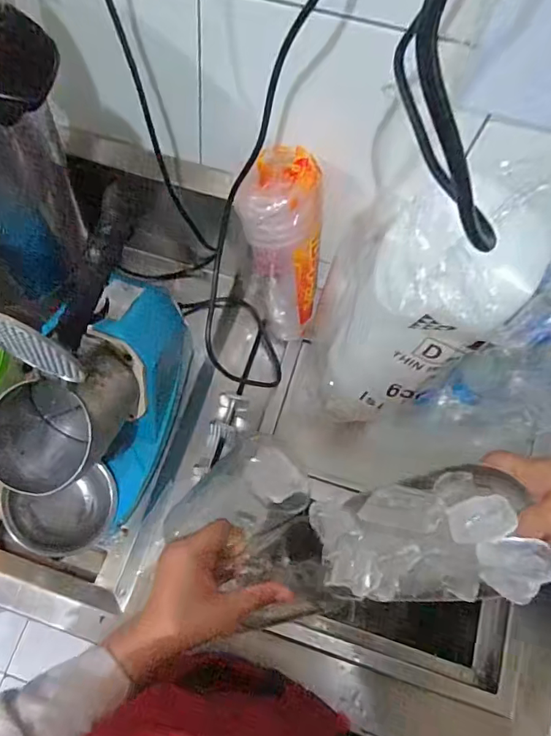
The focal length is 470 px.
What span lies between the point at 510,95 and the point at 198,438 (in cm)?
48.7

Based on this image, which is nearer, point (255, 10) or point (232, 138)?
point (255, 10)

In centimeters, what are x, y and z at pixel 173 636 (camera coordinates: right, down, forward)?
(-8.3, 22.0, 34.0)

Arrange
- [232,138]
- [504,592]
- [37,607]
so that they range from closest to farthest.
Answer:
[504,592], [37,607], [232,138]

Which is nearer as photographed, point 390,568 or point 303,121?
point 390,568

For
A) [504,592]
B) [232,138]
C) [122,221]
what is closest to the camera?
[504,592]

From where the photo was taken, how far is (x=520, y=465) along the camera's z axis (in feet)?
1.36

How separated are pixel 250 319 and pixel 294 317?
0.07 metres

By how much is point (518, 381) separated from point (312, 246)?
340mm

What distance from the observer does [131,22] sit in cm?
53.7

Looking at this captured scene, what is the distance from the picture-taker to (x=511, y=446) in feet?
2.37

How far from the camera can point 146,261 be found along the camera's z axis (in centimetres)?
73.0

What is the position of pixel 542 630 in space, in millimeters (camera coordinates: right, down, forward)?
(336, 338, 597)

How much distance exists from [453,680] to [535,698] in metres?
0.10

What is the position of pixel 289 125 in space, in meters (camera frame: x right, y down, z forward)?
(0.008, -0.265, 0.600)

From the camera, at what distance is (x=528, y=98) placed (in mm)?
523

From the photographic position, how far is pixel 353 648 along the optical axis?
21.52 inches

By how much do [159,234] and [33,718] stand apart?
0.64 meters

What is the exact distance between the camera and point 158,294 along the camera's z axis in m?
0.60

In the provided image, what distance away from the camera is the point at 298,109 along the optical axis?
0.58 m

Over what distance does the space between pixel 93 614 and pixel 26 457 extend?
228mm

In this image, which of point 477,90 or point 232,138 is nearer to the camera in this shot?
point 477,90

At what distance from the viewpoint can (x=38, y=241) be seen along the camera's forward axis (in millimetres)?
579
